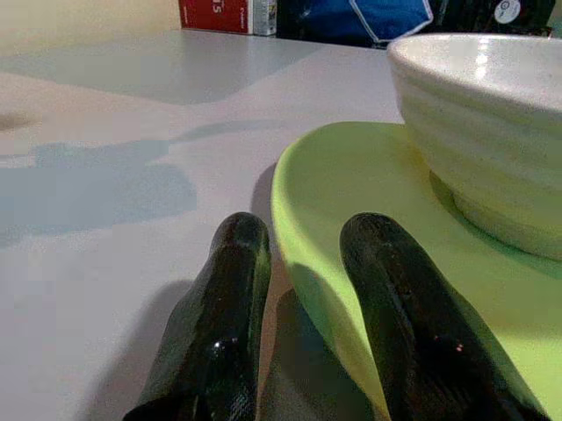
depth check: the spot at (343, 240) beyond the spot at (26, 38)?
nope
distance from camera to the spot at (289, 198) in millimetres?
153 mm
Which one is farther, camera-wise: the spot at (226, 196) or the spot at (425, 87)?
the spot at (226, 196)
